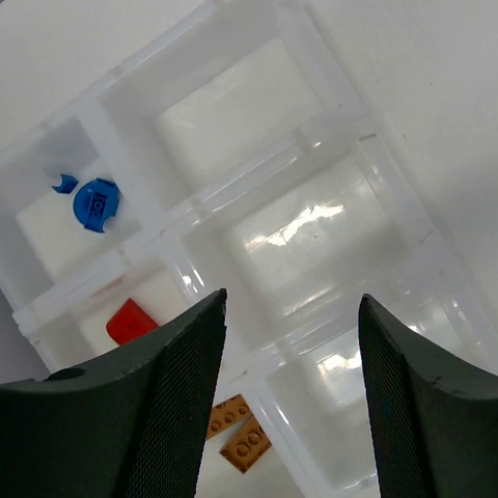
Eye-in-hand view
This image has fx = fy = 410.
(1) Distance from the end of the fingers to the orange brick at (249,443), please.
Solution: roughly 27.8 cm
(2) State the distance between the gripper fingertips and the red lego.
Solution: roughly 27.6 cm
